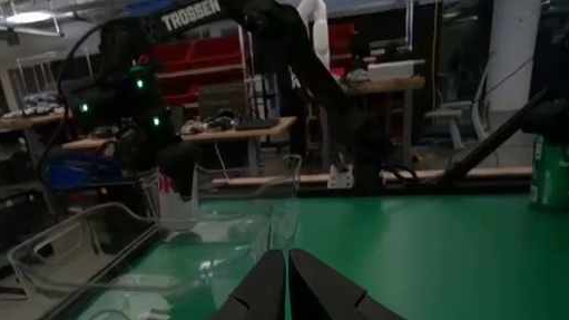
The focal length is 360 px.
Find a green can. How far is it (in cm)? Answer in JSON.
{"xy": [560, 165], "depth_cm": 54.0}
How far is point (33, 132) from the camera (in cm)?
321.5
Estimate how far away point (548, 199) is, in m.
0.560
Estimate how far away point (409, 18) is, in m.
3.614
